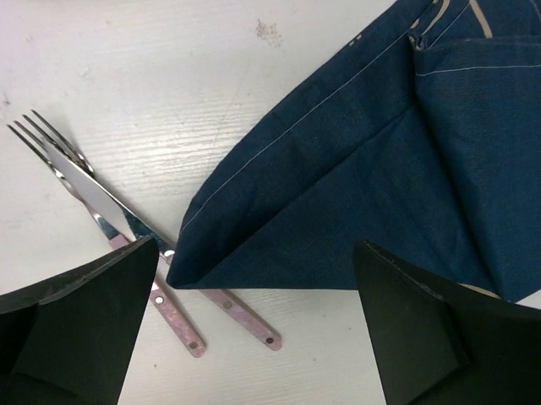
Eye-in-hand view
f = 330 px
depth of point [239, 156] - 24.7 cm.
estimated depth of point [499, 238] - 25.8 cm.
point [461, 190] distance from lens - 25.6 cm.
point [385, 53] distance from lens - 24.8 cm.
viewer distance to point [58, 63] - 23.0 cm.
depth reading for point [488, 195] - 25.3 cm.
